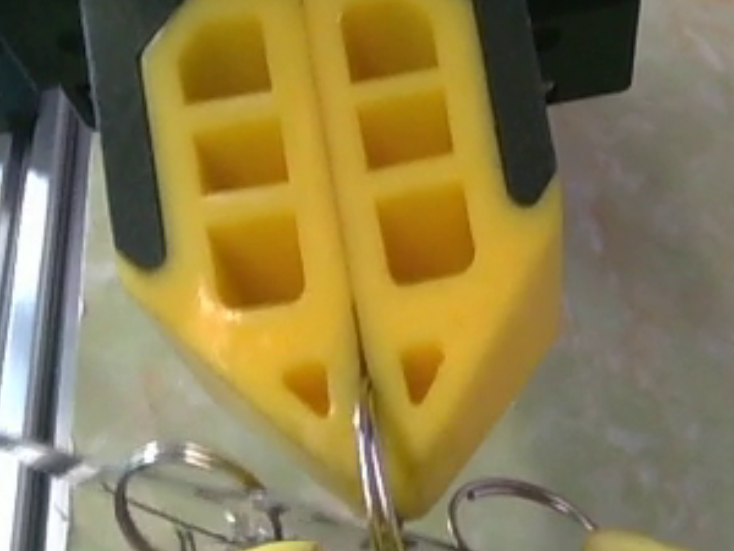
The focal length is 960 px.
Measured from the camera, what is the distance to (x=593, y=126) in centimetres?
39.6

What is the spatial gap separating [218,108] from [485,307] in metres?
0.038

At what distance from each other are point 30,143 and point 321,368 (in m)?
0.315

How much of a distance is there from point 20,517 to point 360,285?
239 mm

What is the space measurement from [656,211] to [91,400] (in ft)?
0.727

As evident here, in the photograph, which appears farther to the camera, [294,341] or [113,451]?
[113,451]

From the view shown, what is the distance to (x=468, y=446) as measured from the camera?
0.110 meters

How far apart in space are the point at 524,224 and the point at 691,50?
356 millimetres

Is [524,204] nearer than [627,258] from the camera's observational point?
Yes

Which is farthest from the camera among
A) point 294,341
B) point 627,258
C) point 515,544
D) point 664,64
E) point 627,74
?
point 664,64

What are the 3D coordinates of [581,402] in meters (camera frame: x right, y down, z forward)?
(0.074, 0.044, 0.329)

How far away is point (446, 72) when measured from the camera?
0.106 meters

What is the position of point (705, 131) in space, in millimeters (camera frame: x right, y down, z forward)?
(145, -62, 396)

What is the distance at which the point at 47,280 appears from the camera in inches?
13.79

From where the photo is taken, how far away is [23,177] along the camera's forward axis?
37.5cm

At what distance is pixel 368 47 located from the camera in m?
0.112

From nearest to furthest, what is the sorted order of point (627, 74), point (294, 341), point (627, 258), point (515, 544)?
point (294, 341) < point (627, 74) < point (515, 544) < point (627, 258)

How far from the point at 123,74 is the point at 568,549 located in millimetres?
238

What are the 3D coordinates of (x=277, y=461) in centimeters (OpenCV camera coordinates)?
(-2.8, 5.9, 31.4)

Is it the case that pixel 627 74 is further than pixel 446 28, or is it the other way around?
pixel 627 74

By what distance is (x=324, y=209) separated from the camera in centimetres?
10.6

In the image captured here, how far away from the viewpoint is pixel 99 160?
1.228 feet

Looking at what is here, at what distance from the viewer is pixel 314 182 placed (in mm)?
106
